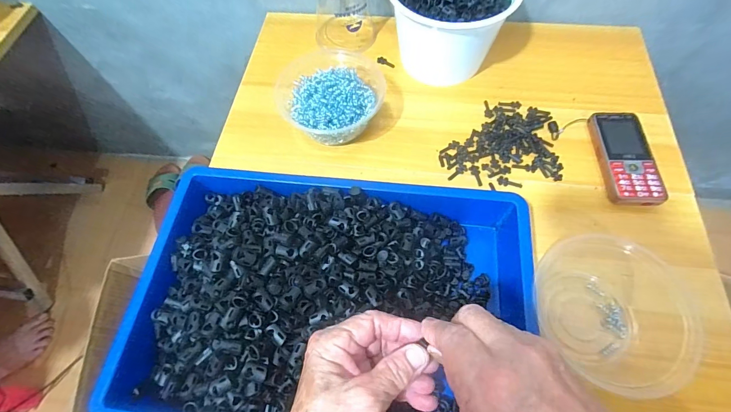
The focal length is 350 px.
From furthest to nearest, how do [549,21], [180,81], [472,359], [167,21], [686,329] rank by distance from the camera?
[180,81] → [167,21] → [549,21] → [686,329] → [472,359]

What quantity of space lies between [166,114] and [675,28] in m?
1.073

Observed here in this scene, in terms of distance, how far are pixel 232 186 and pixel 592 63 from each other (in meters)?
0.541

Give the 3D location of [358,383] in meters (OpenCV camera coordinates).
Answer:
(-0.005, 0.120, 0.237)

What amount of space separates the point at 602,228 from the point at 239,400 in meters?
0.417

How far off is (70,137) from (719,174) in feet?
6.251

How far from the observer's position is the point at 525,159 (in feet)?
1.463

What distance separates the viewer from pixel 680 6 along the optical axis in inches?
20.55

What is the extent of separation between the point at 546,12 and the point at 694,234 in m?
0.383

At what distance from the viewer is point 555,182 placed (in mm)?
431

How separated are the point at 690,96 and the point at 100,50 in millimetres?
1187

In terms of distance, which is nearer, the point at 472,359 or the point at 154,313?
the point at 472,359

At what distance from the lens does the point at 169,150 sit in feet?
3.620

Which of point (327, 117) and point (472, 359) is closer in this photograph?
point (472, 359)

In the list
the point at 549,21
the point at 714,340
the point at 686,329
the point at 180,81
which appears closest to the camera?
the point at 686,329

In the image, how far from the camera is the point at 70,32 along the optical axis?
698 millimetres

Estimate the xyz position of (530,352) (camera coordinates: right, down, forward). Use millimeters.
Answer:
(92, 81, 195)

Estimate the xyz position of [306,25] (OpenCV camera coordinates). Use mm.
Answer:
(-98, -299, 582)

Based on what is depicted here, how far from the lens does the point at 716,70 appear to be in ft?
2.028

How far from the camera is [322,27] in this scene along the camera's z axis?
0.578 meters

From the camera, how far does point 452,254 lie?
38.2 centimetres

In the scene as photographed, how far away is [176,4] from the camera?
0.609 meters

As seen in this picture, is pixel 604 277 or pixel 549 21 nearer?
pixel 604 277
